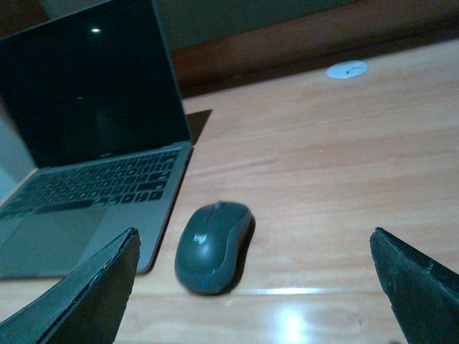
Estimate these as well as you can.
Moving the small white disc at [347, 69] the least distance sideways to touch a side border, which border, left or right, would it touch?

right

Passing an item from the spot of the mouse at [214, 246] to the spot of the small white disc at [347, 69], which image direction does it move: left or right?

right

